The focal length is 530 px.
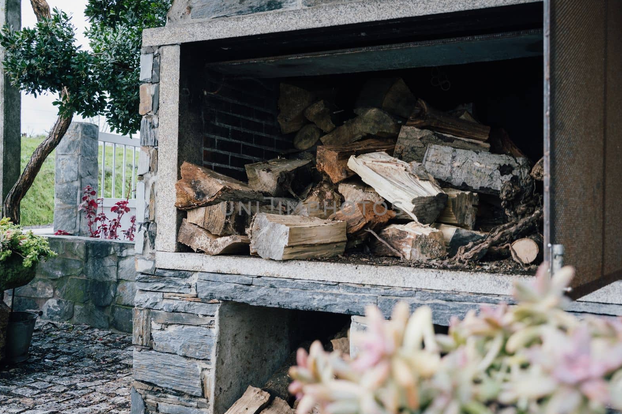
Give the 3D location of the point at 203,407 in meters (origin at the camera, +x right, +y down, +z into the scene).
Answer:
(-0.65, 1.22, 3.25)

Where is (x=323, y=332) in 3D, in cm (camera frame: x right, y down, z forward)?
(10, 100, 427)

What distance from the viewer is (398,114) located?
154 inches

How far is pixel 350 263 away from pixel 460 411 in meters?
2.05

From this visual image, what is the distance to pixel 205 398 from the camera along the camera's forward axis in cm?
325

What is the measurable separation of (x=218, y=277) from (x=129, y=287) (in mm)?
2698

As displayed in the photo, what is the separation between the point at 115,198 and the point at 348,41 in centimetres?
531

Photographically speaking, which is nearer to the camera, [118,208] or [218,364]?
[218,364]

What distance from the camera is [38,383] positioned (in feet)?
14.0

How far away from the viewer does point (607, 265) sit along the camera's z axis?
2128 mm

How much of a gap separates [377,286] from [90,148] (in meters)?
5.63

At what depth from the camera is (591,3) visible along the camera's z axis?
1997 millimetres

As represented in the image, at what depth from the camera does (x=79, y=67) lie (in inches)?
192

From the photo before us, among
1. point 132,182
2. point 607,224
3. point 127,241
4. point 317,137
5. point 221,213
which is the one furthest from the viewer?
point 132,182

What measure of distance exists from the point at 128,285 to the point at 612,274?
4.63m

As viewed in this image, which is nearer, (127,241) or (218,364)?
(218,364)

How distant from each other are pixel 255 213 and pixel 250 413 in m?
1.21

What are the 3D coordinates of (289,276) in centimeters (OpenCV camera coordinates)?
(-12, 39, 300)

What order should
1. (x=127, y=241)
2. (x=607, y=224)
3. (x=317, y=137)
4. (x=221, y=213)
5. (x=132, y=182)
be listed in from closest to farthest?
(x=607, y=224), (x=221, y=213), (x=317, y=137), (x=127, y=241), (x=132, y=182)

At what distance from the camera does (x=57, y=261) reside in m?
5.95

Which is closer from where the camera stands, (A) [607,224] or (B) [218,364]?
(A) [607,224]

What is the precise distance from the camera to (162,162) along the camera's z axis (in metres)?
3.37

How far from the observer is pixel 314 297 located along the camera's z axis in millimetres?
2936
